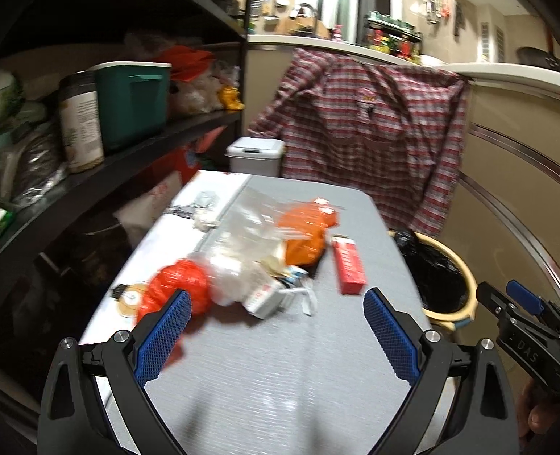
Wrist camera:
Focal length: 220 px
how far away is the grey woven table located at (278, 382) from the camera in this shot
(Unit: m) Answer in JSON. Answer: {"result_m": 0.194}
how far away is the spot at pixel (378, 254) from the camera in this shot
(Unit: m) Answer in JSON. Answer: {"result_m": 0.388}
how far away is the spot at pixel (277, 348) from the camera in this shot
(Unit: m) Answer in JSON. Answer: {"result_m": 0.230}
how far away is the spot at pixel (358, 143) from the camera in this shot
(Unit: m) Answer in JSON. Answer: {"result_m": 0.867}
how far away is the spot at pixel (402, 80) from the camera in this shot
(Unit: m) Answer in JSON. Answer: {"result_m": 0.598}
how far away is the spot at pixel (265, 387) from the camera in this shot
(Unit: m) Answer in JSON. Answer: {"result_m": 0.189}
Any idea how far the spot at pixel (265, 387) is from the grey woven table located at (278, 382) in m? Answer in JSON. Answer: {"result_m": 0.015}
